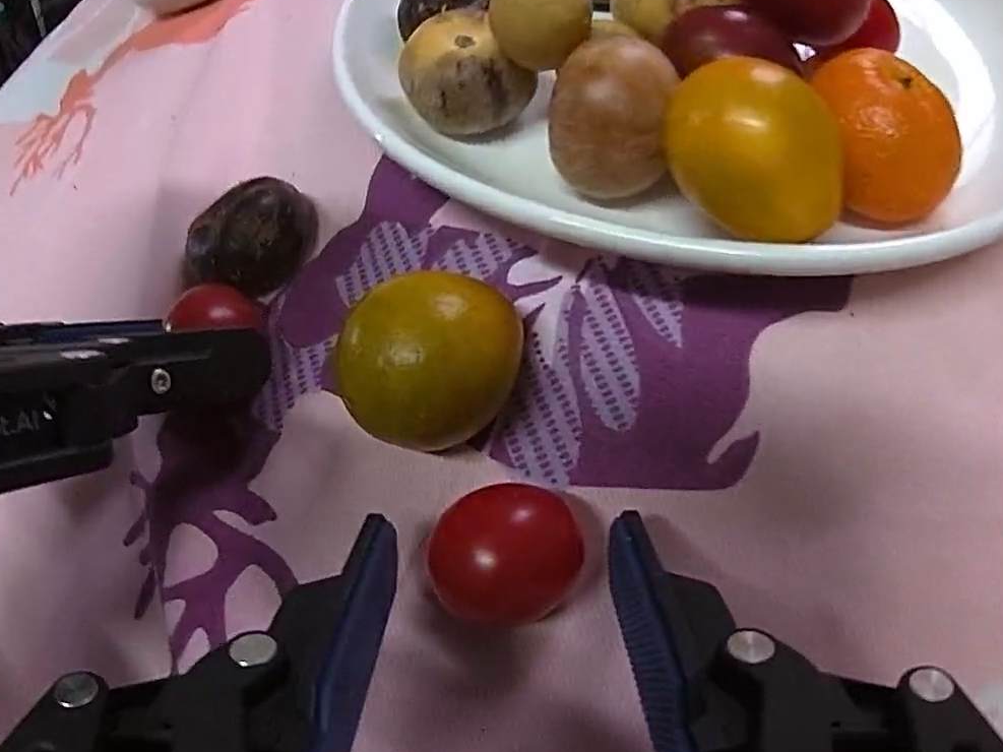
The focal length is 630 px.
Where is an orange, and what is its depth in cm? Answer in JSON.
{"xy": [898, 128], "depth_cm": 11.3}
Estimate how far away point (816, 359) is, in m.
0.136
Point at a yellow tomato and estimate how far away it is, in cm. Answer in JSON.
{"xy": [752, 141], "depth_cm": 10.7}
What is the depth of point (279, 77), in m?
0.229
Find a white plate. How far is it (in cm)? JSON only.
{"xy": [978, 32], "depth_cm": 15.3}
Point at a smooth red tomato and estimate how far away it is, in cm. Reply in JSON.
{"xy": [509, 550], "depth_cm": 11.3}
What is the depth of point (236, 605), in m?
0.140
